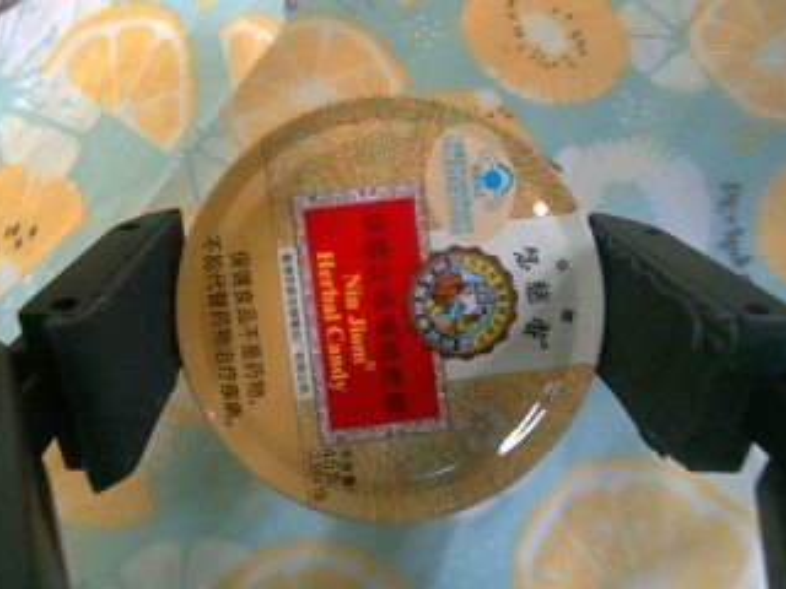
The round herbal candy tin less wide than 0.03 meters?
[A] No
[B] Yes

[A] No

